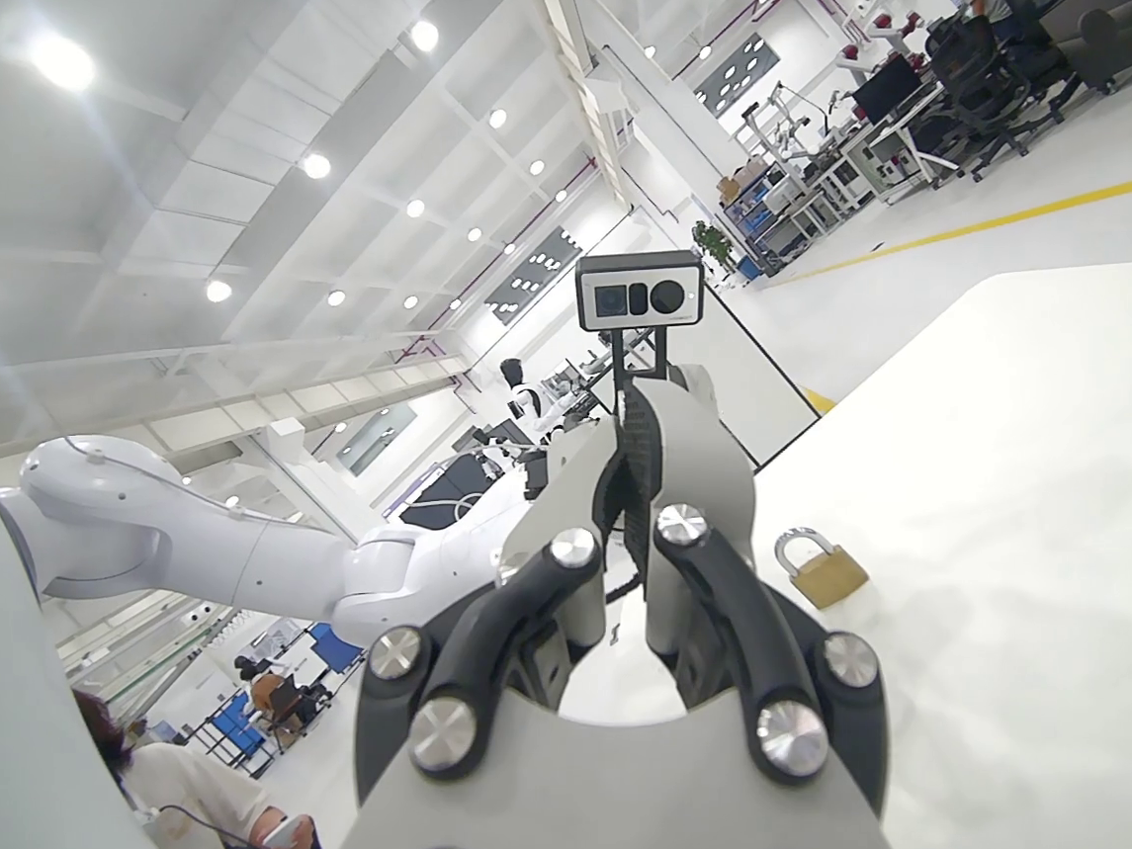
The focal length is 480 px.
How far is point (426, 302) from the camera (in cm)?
652.0
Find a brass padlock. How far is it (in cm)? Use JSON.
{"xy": [832, 572], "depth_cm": 32.9}
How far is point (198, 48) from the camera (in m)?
2.533
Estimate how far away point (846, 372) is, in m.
2.512
